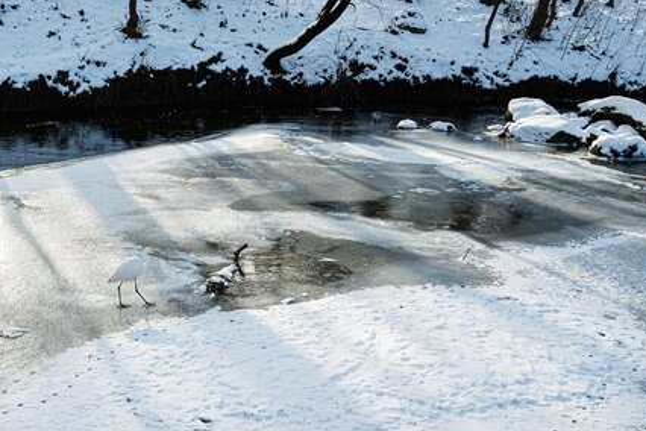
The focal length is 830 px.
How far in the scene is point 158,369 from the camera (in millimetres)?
5218

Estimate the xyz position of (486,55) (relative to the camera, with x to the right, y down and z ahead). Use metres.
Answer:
(3.94, -3.88, 20.04)

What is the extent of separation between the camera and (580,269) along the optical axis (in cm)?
749

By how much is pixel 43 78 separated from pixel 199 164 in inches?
258

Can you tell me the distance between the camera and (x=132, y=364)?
5.27 meters

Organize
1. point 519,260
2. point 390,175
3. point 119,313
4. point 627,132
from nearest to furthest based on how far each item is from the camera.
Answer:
point 119,313 → point 519,260 → point 390,175 → point 627,132

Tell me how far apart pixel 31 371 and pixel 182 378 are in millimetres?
972

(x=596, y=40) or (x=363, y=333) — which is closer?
(x=363, y=333)

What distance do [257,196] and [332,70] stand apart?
9.58m

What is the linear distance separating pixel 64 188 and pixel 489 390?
6.29 meters

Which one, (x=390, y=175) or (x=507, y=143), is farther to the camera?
(x=507, y=143)

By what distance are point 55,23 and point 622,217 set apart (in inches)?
526

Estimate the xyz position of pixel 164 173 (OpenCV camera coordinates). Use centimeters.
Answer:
(-208, -55, 1077)

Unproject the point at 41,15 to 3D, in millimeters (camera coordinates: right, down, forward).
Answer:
(-6319, -4479, 18206)

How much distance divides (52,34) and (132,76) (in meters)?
2.22

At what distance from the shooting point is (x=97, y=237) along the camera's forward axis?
25.8 feet

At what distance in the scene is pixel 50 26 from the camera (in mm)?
17898

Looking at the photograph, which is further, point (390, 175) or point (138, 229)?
point (390, 175)

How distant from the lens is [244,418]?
475 cm

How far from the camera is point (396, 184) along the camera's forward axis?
10.8 m

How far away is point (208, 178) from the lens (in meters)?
10.6

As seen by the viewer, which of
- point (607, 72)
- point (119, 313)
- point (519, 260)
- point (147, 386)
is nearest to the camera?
point (147, 386)

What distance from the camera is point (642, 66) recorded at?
67.3 feet
